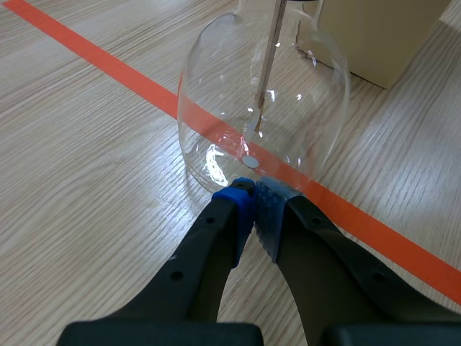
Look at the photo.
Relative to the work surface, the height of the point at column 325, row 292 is 8 centimetres.
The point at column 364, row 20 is 5 centimetres above the work surface.
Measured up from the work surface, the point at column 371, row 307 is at 10 centimetres.
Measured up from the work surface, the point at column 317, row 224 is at 8 centimetres.
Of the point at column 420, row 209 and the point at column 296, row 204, the point at column 420, row 209 is lower.
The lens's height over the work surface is 16 centimetres.
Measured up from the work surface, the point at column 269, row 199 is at 6 centimetres.
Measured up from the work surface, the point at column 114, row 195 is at 0 centimetres.
